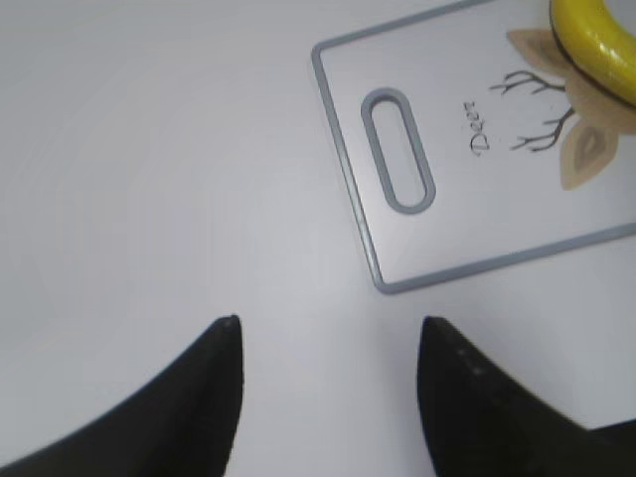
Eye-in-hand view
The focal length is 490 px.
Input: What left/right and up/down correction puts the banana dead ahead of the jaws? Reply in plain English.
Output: The lateral and vertical move bringing the gripper in line with the banana is 19.6 centimetres to the right and 7.0 centimetres up.
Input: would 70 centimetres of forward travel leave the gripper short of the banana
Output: No
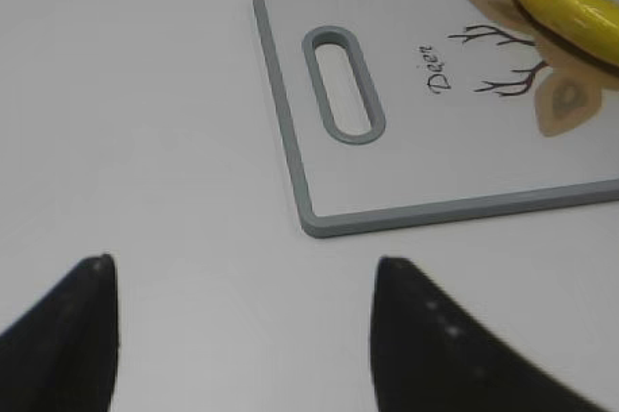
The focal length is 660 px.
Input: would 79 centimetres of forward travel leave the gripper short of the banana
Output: No
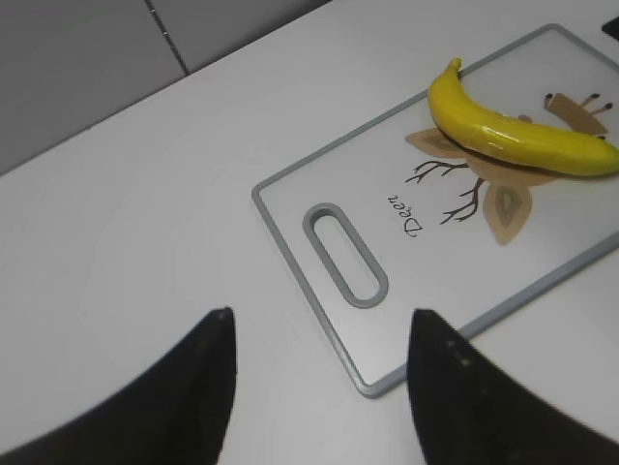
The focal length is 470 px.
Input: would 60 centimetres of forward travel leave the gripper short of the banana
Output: No
